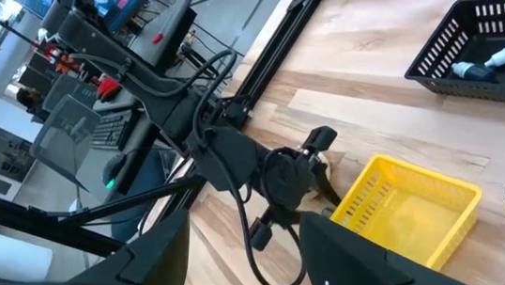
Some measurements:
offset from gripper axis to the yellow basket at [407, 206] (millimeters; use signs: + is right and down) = (+215, +110)
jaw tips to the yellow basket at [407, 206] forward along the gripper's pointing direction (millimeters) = 226
